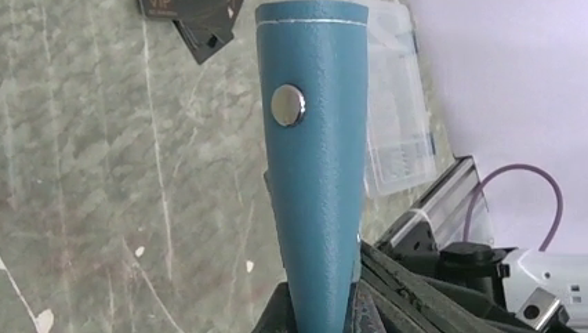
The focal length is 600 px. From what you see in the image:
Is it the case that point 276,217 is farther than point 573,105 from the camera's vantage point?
No

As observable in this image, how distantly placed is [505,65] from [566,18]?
97mm

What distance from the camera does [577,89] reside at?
747mm

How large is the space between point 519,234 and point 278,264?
49.7cm

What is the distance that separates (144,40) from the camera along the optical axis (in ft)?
1.507

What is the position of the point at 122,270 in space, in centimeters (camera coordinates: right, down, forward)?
(-11.6, 7.1, 41.4)

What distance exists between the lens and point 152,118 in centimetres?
45.5

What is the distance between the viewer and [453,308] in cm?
14.8

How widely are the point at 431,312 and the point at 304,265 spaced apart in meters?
0.061

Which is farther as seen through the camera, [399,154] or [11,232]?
[399,154]

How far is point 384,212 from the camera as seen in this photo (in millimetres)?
670

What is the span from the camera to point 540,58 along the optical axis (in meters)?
0.763

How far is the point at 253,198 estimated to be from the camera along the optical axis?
519 millimetres

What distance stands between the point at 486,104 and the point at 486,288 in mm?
360

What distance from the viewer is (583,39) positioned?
0.723 meters

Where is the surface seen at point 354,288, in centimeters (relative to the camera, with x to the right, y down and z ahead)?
(1.2, 2.5, 12.0)

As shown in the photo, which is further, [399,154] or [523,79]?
[523,79]

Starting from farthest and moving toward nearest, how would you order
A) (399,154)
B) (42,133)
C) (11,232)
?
(399,154) > (42,133) > (11,232)

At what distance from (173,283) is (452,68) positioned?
0.554m

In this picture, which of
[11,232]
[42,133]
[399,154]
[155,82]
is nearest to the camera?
[11,232]

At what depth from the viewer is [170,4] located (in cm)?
47.1

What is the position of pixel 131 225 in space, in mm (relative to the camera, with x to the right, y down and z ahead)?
(-112, 42, 426)

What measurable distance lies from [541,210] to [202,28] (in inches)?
22.76
